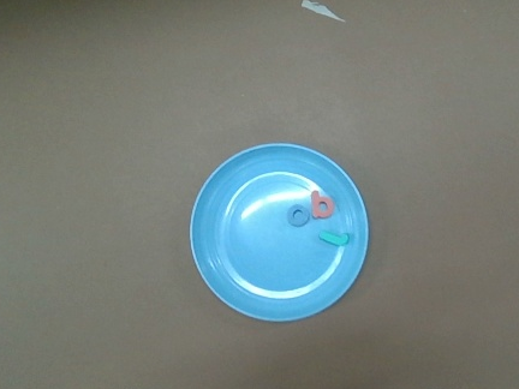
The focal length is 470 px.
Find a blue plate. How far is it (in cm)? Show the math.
Position in the image: (274, 256)
Edge pixels: (216, 169), (341, 294)
Size in the image = √((341 - 216)² + (294 - 169)²) = 177 px
Actual size ≈ 19.8 cm
Distance = focal length × actual size / size in the image = 470 × 19.8 / 177 = 52.6 cm
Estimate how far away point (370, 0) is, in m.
0.547
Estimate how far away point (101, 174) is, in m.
0.536
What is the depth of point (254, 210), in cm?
53.5
